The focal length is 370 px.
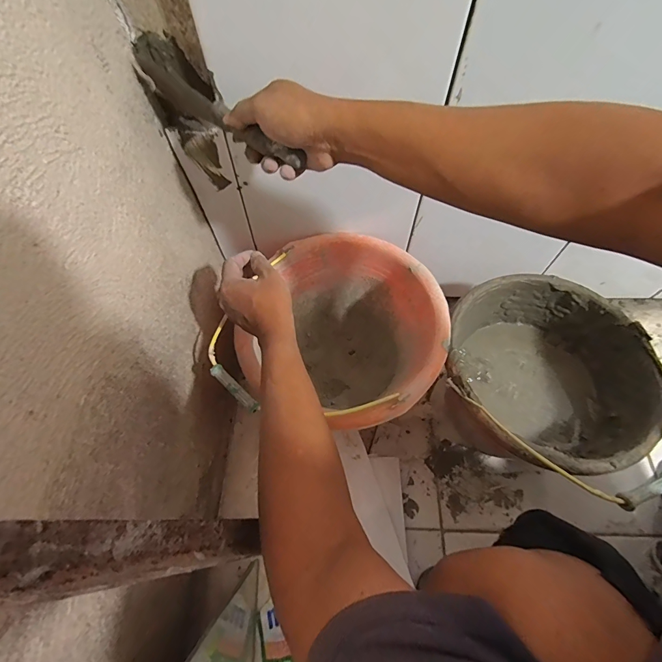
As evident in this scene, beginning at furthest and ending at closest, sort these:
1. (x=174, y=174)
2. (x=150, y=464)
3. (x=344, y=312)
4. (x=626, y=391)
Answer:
(x=344, y=312)
(x=626, y=391)
(x=174, y=174)
(x=150, y=464)

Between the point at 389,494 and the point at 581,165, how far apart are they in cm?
48.7

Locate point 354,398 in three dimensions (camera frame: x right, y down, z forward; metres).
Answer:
(0.039, 0.113, 0.614)

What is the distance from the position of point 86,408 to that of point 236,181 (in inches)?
13.10

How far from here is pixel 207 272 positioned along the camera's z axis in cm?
56.6

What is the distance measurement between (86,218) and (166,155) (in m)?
0.170

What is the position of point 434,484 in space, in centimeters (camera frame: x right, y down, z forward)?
(16.9, 25.0, 59.6)

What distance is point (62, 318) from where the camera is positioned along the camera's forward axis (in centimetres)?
28.8

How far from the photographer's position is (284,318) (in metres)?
0.399

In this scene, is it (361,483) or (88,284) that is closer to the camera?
(88,284)

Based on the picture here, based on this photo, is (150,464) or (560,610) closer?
(560,610)

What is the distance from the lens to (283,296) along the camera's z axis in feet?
1.347

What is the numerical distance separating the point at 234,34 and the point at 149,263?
0.318 m

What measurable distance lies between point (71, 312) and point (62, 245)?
2.10 inches

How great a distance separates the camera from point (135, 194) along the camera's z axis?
1.262ft

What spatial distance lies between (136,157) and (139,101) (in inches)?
2.36

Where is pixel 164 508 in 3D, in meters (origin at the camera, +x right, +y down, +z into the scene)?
(-0.200, 0.214, 0.440)

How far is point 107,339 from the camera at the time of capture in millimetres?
343

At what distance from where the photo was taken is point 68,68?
0.963 feet

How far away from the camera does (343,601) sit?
8.70 inches

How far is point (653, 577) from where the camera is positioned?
51.8 cm

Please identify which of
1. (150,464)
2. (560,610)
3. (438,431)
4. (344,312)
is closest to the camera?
(560,610)

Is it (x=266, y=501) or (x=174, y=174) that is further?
(x=174, y=174)
